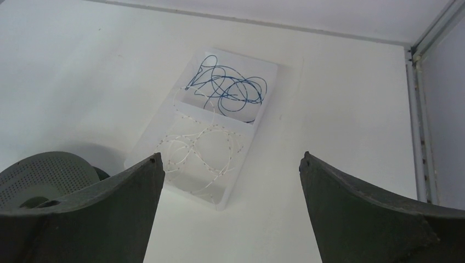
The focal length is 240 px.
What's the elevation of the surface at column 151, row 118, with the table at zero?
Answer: 0.0 cm
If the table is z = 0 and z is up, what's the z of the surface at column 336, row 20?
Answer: 1.7 cm
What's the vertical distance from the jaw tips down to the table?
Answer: 26.5 cm
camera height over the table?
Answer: 40.4 cm
